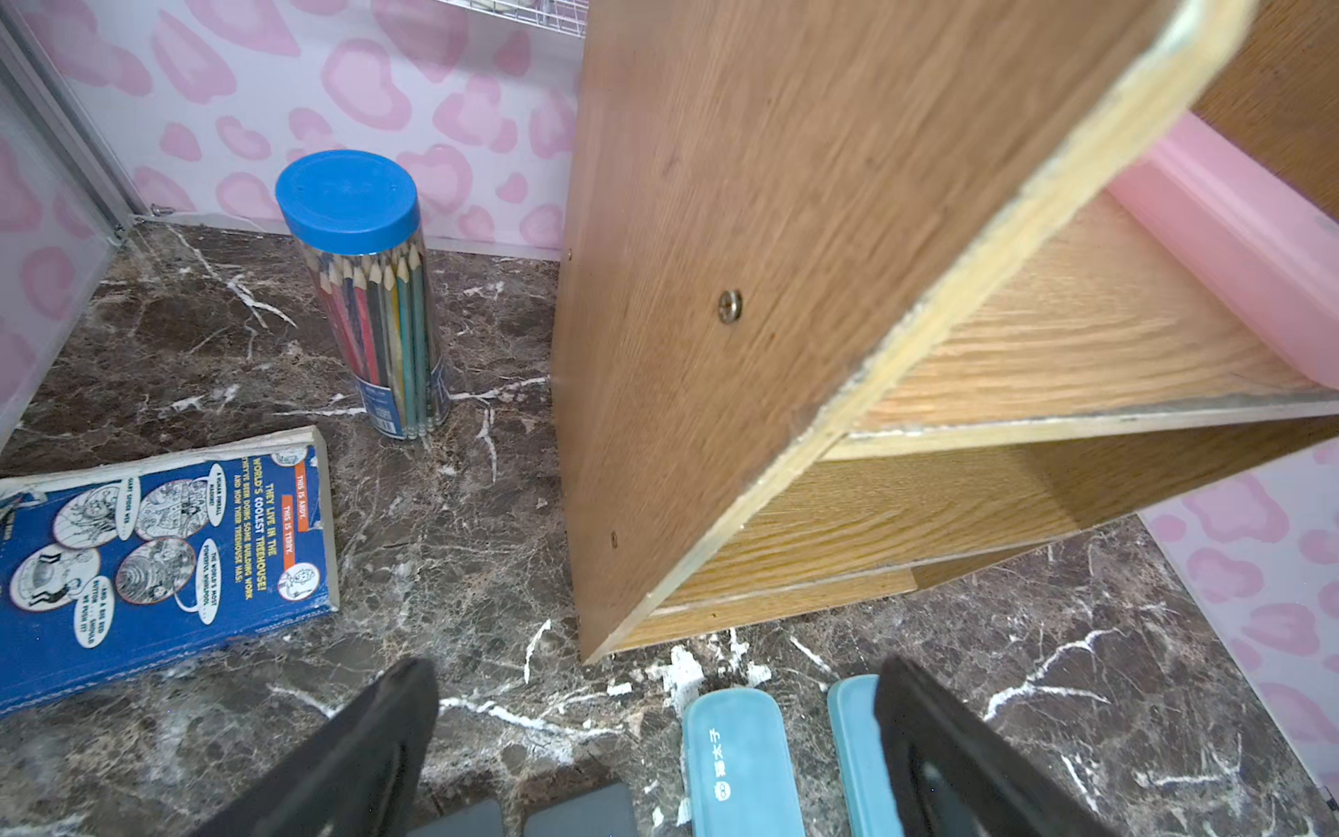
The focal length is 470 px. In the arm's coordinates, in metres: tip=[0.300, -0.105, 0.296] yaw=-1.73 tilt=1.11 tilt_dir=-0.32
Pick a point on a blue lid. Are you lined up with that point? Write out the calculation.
Blue lid: at (346, 196)
Spot straight below the gripper: (532, 745)
Gap right in the picture ≈ -0.148 m
Gap up in the picture ≈ 0.223 m
Picture right, in the arm's axes = (cos(yaw), sin(yaw)) = (cos(-1.73), sin(-1.73)) = (-0.159, -0.987)
Picture up, in the arm's axes = (-sin(yaw), cos(yaw)) = (0.987, -0.159)
Move = gap right × picture right + gap up × picture up = -0.148 × (-0.159, -0.987) + 0.223 × (0.987, -0.159) = (0.244, 0.111) m
New position = tip + move = (0.300, -0.105) + (0.244, 0.111) = (0.544, 0.006) m
Length of the move = √(0.244² + 0.111²) = 0.268 m
Lined up (within 0.02 m)? 0.268 ≥ 0.02, so no
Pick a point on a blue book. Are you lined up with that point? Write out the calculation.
Blue book: at (174, 553)
Spot straight below the gripper: (532, 745)
Gap right in the picture ≈ -0.241 m
Gap up in the picture ≈ 0.094 m
Picture right, in the arm's axes = (cos(yaw), sin(yaw)) = (cos(-1.73), sin(-1.73)) = (-0.159, -0.987)
Picture up, in the arm's axes = (-sin(yaw), cos(yaw)) = (0.987, -0.159)
Move = gap right × picture right + gap up × picture up = -0.241 × (-0.159, -0.987) + 0.094 × (0.987, -0.159) = (0.131, 0.223) m
New position = tip + move = (0.300, -0.105) + (0.131, 0.223) = (0.431, 0.118) m
Length of the move = √(0.131² + 0.223²) = 0.259 m
Lined up (within 0.02 m)? 0.259 ≥ 0.02, so no
